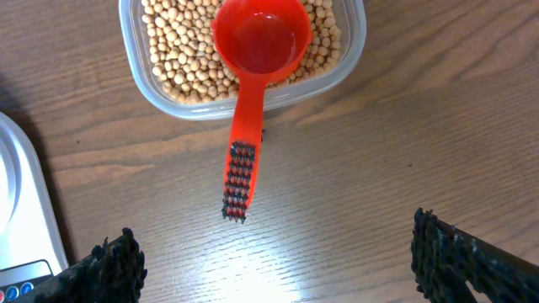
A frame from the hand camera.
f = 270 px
Q: In the wrist camera, up or down from the end effector centerline, how far is the white scale at <32, 256>?
A. 0.114 meters down B. 0.114 meters up
A: A.
